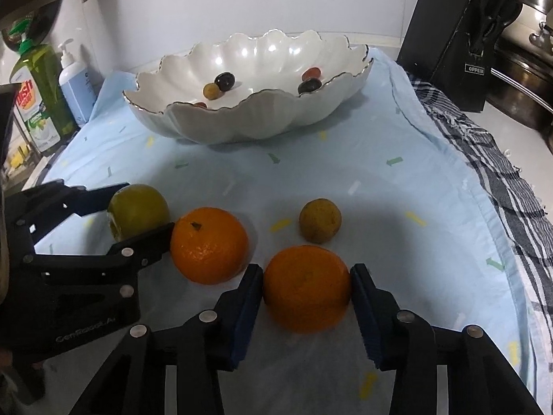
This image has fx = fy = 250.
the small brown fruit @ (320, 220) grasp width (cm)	2.8
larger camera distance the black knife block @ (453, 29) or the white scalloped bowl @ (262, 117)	black knife block
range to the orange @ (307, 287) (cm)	10.0
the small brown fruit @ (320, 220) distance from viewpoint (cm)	14.2
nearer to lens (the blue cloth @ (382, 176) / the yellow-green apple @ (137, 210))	yellow-green apple
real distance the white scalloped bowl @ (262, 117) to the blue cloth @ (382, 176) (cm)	10.0
